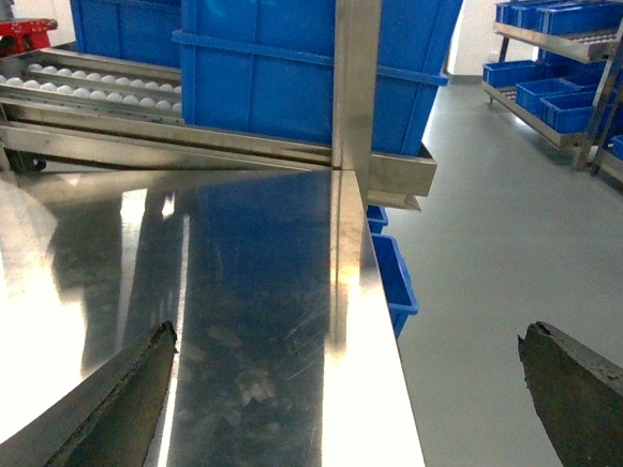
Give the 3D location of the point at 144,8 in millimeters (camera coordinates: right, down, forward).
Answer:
(-434, -586, 1108)

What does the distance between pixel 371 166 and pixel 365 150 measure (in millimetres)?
78

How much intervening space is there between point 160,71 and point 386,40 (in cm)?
68.0

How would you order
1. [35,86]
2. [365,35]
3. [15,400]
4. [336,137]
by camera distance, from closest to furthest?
[15,400] < [365,35] < [336,137] < [35,86]

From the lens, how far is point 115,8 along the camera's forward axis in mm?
1109

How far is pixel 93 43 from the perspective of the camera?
1.155 m

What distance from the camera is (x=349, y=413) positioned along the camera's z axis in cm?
31.6

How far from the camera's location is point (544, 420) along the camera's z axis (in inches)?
3.53

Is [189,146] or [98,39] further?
[98,39]

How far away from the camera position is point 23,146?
0.732 metres

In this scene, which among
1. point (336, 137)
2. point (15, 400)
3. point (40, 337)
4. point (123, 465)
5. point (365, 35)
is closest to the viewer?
point (123, 465)

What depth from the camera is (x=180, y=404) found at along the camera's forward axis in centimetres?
32.1

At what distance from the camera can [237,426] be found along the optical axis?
304 mm

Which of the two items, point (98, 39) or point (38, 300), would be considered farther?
point (98, 39)

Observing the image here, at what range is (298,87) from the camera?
2.496ft

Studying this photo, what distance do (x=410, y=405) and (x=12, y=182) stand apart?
70.5 centimetres

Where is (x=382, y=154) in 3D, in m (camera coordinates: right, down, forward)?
(0.131, -0.146, 0.799)

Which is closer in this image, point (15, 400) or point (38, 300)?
point (15, 400)

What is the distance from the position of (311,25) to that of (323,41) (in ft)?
0.103

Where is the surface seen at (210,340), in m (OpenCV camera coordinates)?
(-0.090, 0.095, 0.382)

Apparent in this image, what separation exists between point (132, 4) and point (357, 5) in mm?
769

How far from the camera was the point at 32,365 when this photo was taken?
13.91 inches

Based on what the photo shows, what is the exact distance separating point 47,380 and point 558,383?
0.375 metres
